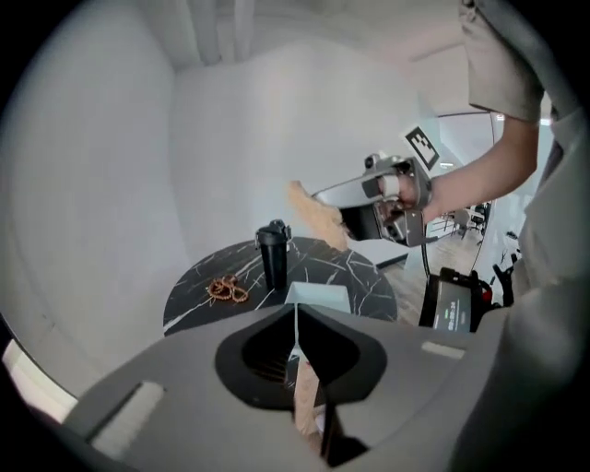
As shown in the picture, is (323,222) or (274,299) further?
(274,299)

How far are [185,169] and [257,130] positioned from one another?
1.829 feet

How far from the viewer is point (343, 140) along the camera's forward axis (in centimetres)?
96.5

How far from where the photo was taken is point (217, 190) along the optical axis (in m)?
0.86

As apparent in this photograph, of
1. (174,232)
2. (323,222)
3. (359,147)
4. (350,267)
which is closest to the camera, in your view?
(323,222)

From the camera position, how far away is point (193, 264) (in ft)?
3.18

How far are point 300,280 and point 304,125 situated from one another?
103.5 cm

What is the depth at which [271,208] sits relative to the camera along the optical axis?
100.3 centimetres

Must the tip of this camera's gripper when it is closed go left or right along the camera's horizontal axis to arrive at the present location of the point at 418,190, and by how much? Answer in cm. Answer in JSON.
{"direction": "right", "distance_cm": 12.8}

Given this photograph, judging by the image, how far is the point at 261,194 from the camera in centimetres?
95.2

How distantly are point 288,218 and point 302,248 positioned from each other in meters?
0.41

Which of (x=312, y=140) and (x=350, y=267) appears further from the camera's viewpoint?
(x=312, y=140)

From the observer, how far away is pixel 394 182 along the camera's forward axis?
131mm

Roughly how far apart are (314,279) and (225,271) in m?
0.36

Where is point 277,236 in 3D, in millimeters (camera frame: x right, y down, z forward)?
(-46, 4, 367)

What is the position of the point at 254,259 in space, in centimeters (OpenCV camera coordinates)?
(-18.1, 11.2, 61.6)

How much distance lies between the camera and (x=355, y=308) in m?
0.34

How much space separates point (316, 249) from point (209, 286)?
0.50 metres

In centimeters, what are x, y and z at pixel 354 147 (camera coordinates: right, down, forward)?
(50.9, -74.9, 100.8)

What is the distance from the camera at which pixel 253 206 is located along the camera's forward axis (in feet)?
3.16

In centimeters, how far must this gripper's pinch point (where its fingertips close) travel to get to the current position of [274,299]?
31.7

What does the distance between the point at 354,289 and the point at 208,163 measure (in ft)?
3.54

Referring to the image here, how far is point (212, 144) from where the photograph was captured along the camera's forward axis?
0.75m

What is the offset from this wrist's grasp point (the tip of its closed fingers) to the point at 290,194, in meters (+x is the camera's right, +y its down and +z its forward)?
(-0.012, -0.098, 0.036)

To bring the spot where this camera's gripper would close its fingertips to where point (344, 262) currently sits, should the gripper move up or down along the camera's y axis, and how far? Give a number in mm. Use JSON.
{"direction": "down", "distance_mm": 63}

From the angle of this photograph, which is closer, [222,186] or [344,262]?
[344,262]

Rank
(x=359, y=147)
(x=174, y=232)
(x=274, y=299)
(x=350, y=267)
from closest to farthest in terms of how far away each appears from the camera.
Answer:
(x=274, y=299) < (x=350, y=267) < (x=174, y=232) < (x=359, y=147)
